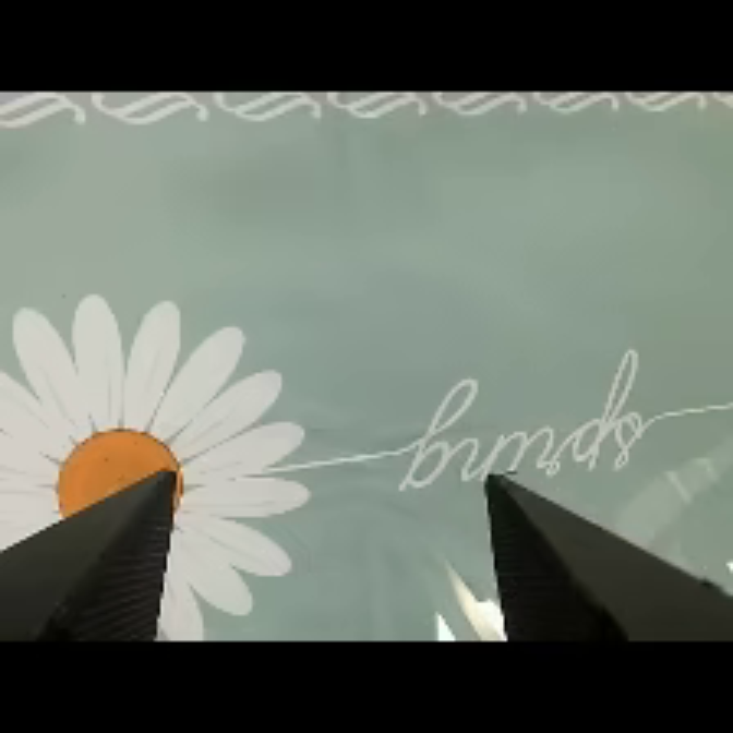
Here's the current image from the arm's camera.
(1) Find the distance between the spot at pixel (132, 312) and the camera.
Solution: About 23.7 cm.
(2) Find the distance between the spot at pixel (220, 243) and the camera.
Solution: About 24.1 cm.
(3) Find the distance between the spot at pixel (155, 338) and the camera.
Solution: About 24.1 cm.
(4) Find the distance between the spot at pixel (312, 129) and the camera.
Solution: About 24.2 cm.
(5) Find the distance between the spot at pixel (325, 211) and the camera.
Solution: About 24.8 cm.
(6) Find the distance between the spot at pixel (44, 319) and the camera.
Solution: About 23.1 cm.
